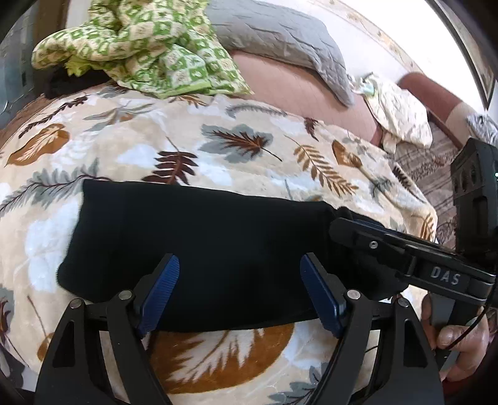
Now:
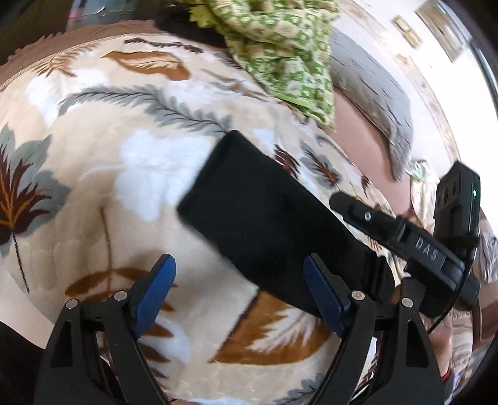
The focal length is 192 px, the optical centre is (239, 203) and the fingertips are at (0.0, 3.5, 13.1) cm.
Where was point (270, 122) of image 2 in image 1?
[136, 138]
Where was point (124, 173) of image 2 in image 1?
[30, 265]
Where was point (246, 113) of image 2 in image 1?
[107, 146]
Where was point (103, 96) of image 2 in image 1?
[10, 205]
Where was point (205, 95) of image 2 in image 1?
[82, 147]
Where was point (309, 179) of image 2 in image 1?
[213, 165]
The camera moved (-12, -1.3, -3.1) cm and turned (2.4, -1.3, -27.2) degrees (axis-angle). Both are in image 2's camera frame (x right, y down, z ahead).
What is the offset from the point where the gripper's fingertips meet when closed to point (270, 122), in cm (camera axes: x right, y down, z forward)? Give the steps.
Match in image 1: (136, 138)
Lens distortion: too large to triangulate
Estimated depth: about 25.0 cm
Right of the camera: about 4.4 cm
Down from the camera: about -11.3 cm
From the fingertips = (right, down, depth) - fingertips = (4.4, -11.3, 25.0) - (0.0, 3.5, 13.1) = (4.4, -14.8, 11.9) cm
Would closing now pinch that exact spot? no
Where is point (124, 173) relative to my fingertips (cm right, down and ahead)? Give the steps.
Match in image 1: (30, 265)
Lens distortion: too large to triangulate
Estimated depth: about 12.8 cm
Right of the camera: about -8.9 cm
Down from the camera: about -2.3 cm
From the fingertips = (right, down, depth) - fingertips = (-8.9, -2.3, 12.8) - (0.0, 3.5, 13.1) = (-8.9, -5.8, -0.3) cm
Would closing now pinch that exact spot? no
